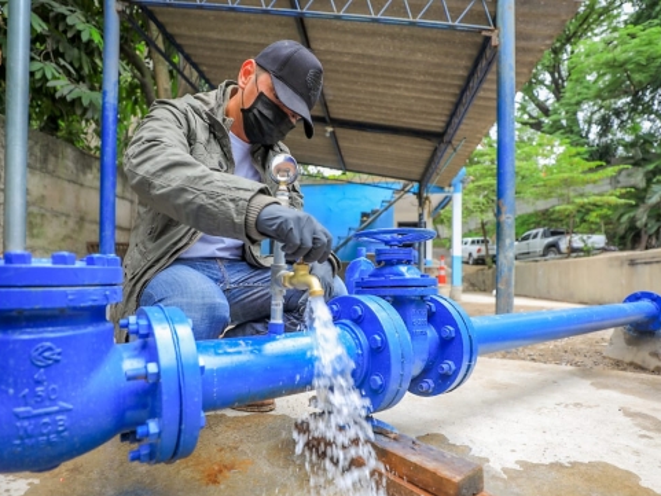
Input: Along whichever side is longest, how long is the valve handwheel? Give it in m. Leave out the unit.
Output: 0.19
